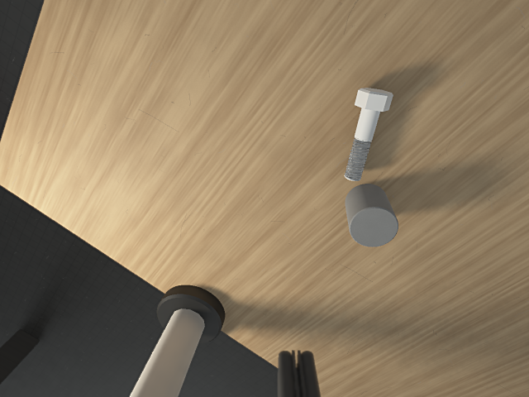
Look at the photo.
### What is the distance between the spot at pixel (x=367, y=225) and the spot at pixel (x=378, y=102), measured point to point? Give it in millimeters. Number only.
103

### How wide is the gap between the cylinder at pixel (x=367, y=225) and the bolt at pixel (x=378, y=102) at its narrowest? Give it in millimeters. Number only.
11

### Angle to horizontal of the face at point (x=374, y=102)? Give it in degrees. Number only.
0

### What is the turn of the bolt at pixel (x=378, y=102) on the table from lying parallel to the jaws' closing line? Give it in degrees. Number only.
84

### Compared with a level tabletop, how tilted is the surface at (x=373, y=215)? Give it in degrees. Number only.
0

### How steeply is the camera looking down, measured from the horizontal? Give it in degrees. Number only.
62

